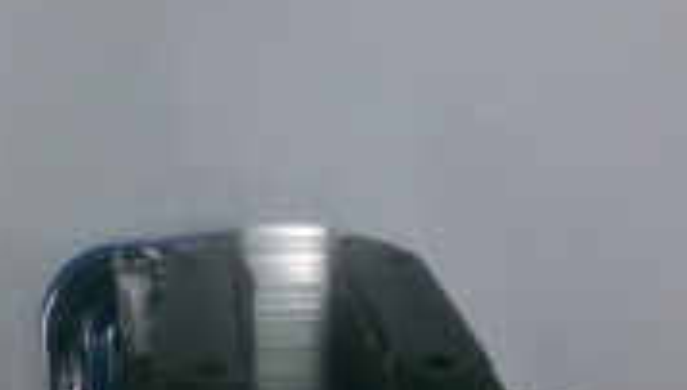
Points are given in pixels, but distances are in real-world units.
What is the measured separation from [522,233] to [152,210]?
74mm

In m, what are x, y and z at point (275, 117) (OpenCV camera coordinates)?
(-0.015, -0.016, 0.175)

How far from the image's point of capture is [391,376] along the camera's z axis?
0.080m

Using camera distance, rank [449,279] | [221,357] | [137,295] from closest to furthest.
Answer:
[221,357], [137,295], [449,279]

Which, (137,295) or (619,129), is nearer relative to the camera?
(137,295)

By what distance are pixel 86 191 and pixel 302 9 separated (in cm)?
5.9

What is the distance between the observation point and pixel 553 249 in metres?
0.173

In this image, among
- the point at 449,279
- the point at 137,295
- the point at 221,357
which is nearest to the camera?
the point at 221,357

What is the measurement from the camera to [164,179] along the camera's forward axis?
171mm

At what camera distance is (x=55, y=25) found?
177 mm

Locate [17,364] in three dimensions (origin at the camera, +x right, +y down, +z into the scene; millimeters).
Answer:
(-66, 34, 159)

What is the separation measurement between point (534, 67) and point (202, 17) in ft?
0.228

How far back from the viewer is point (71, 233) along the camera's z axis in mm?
166

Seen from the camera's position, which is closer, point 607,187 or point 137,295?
point 137,295

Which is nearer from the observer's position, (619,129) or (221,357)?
(221,357)

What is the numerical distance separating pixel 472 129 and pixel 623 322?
48 millimetres

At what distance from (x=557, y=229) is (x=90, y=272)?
9.3 centimetres

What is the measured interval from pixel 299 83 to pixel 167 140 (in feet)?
0.098

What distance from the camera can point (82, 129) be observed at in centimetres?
17.2

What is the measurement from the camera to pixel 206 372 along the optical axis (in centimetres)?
7.8

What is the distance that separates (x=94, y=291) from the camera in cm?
15.7

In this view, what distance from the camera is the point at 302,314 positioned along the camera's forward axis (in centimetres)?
11.1

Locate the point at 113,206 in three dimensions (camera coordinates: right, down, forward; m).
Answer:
(-0.047, 0.002, 0.168)
